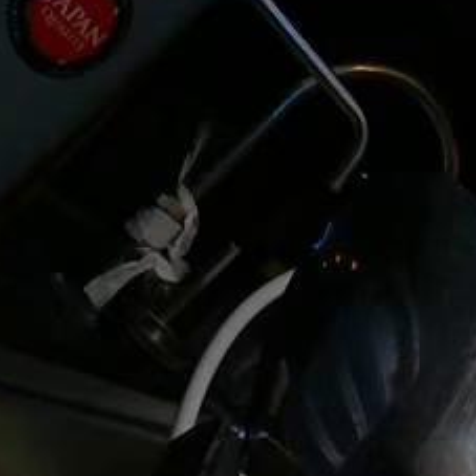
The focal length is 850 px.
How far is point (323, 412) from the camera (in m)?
0.11
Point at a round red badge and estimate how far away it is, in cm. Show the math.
Position in the image: (68, 19)
Edges: (9, 16), (128, 16)
Size in pixels = 128 - 9 = 119 px
Physical size ≈ 4.4 cm
Depth = focal length × physical size / size in pixels = 850 × 4.4 / 119 = 31.4 cm
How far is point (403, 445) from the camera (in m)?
0.10
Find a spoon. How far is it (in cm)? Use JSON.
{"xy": [435, 376], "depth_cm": 10.6}
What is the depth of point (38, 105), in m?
0.33
